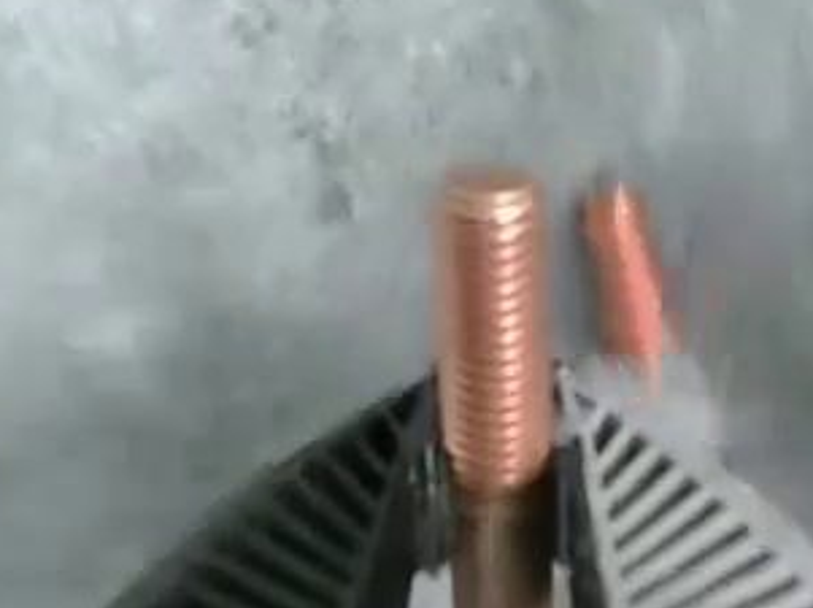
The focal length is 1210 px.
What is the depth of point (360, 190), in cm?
18.2
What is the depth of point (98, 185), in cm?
18.4
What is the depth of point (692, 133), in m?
0.18
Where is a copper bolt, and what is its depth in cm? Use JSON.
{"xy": [614, 217], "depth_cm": 17.7}
